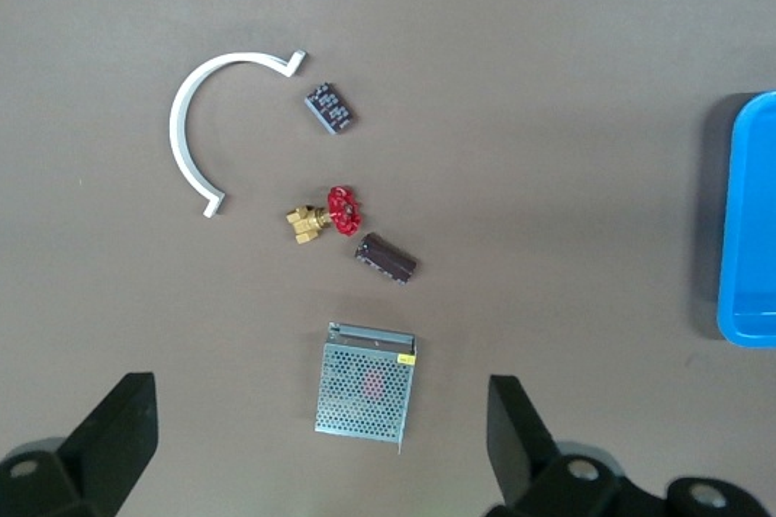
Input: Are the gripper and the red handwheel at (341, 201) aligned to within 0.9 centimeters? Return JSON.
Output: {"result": false}
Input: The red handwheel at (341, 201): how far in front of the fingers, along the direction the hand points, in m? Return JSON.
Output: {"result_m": 0.407}
